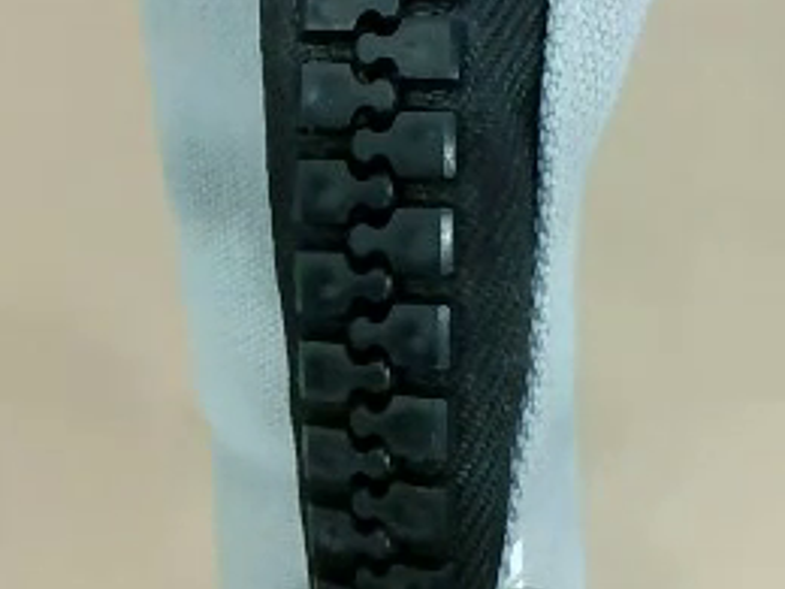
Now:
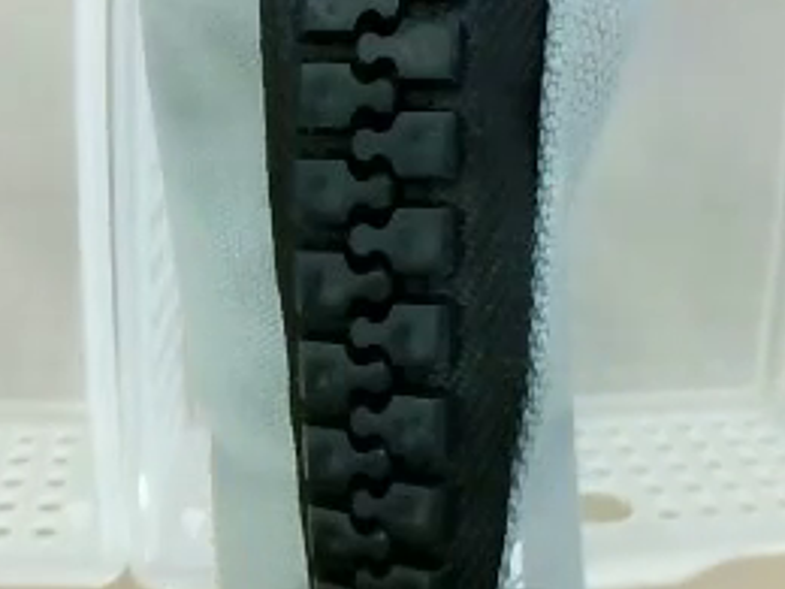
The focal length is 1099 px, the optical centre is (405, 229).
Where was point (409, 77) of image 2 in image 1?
moved
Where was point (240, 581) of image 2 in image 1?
on the gripper
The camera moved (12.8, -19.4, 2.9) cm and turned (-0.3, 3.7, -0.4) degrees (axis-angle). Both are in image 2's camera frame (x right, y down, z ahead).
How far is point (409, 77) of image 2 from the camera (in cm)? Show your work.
Same point in image 1: it moved, so can't triangulate
Depth by eye ~ 8.4 cm
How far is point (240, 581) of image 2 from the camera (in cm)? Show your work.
Same point in image 1: it moves with the camera, so can't triangulate
Depth by eye ~ 12.0 cm
